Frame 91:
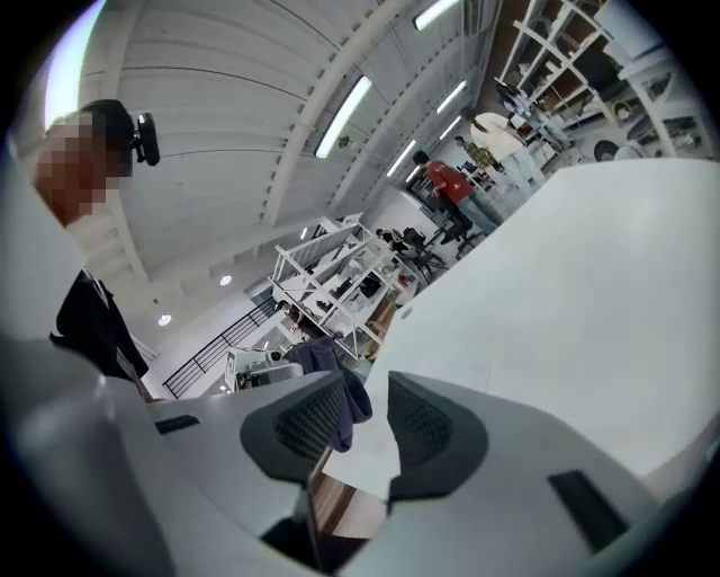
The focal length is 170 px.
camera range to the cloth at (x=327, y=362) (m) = 0.21
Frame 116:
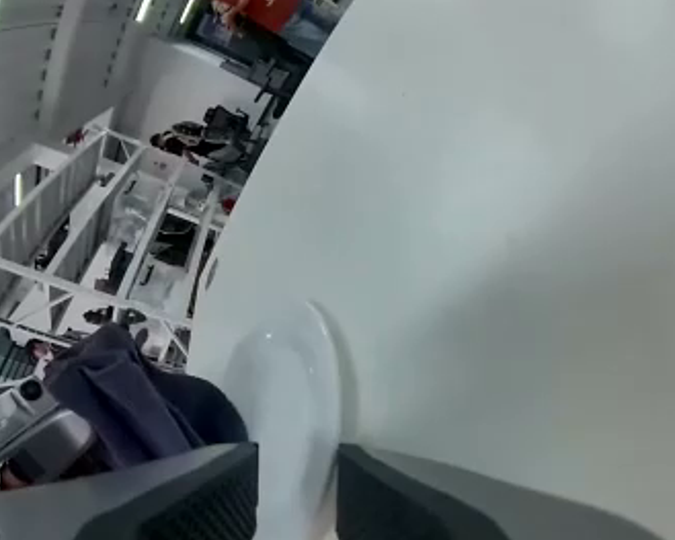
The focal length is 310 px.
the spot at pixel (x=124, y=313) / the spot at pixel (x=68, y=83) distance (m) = 3.47
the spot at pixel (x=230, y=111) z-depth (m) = 5.74
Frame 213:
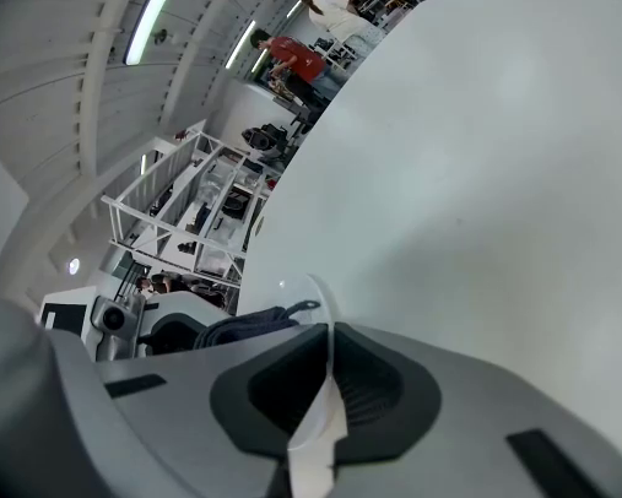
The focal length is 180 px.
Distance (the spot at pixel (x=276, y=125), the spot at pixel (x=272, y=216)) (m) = 6.59
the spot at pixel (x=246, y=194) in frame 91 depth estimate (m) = 1.96
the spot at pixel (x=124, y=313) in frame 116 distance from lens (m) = 1.66
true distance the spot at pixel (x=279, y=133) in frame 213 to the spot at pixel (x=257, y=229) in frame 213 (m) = 6.13
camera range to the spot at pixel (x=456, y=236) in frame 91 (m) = 2.53
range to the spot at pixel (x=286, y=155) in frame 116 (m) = 0.37
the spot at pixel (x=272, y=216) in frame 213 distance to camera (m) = 0.43
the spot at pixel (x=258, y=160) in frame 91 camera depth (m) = 1.68
